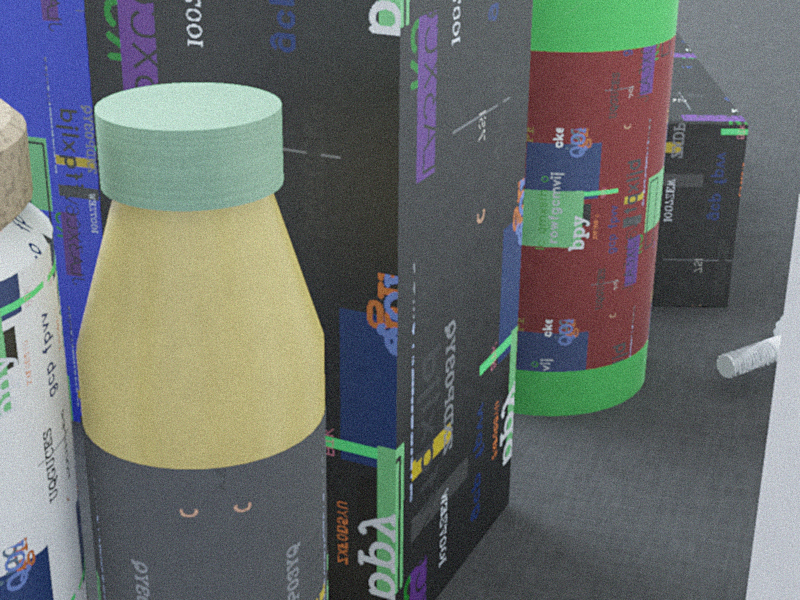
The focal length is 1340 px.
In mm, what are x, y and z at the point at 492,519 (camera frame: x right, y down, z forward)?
(24, 58, 353)

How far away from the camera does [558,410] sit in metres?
0.412

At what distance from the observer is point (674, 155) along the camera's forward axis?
468mm

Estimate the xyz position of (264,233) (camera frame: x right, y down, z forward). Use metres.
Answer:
(-0.022, -0.011, 0.219)

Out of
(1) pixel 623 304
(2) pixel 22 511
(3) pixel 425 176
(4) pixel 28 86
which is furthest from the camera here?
(1) pixel 623 304

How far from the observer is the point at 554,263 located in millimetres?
393

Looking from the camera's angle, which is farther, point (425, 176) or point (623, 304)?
point (623, 304)

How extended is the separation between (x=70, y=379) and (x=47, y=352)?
0.188 metres

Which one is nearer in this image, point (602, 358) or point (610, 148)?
point (610, 148)

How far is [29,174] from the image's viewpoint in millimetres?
214

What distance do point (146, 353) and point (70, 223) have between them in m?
0.174

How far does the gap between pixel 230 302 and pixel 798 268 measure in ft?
0.295

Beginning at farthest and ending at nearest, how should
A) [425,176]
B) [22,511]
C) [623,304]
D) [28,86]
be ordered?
[623,304] → [28,86] → [425,176] → [22,511]

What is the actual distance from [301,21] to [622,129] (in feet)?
0.488

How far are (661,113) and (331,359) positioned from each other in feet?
0.516

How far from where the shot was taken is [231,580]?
23.0cm

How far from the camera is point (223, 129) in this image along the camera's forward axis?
0.206 metres

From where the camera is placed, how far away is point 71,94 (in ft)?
1.190

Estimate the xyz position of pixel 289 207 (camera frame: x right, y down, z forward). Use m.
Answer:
(-0.023, -0.019, 0.274)

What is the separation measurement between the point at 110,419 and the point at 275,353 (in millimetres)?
30

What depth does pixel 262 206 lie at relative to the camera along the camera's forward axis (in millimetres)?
219

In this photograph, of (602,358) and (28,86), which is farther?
(602,358)

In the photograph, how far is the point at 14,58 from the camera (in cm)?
36.5
